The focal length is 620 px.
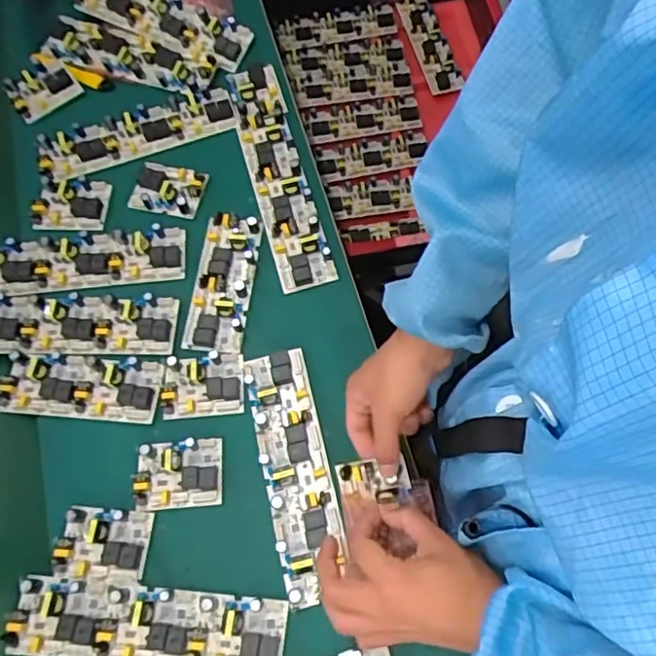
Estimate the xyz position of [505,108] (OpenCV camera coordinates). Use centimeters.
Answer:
(12.3, -15.2, 41.5)

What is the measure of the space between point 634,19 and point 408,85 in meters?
0.981

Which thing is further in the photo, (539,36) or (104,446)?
(104,446)

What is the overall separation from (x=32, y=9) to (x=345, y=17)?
0.597 meters

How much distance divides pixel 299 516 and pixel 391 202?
0.594 meters

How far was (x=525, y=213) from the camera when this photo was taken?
33.6 cm

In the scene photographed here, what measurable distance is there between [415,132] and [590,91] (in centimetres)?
87.3

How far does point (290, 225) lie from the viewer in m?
0.712

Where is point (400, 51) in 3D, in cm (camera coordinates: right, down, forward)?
(14.0, -53.5, 116.1)

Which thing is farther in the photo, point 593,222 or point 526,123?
point 526,123

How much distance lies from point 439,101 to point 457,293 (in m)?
0.795

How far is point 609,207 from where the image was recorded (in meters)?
0.290

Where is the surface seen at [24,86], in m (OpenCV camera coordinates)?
(-0.395, -0.317, 0.819)

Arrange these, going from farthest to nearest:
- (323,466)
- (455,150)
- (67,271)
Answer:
(67,271)
(323,466)
(455,150)

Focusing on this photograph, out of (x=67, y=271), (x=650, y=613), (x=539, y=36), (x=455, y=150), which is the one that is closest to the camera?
(x=650, y=613)

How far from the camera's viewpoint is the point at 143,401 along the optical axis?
2.112 ft

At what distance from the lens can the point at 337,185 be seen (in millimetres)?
1058

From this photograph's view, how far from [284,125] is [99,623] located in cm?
56.5

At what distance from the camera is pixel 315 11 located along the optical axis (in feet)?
4.031

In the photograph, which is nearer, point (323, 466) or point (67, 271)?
point (323, 466)

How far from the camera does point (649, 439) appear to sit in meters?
0.254

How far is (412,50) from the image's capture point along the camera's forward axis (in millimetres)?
1164

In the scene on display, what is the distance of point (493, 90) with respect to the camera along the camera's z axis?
0.414 m
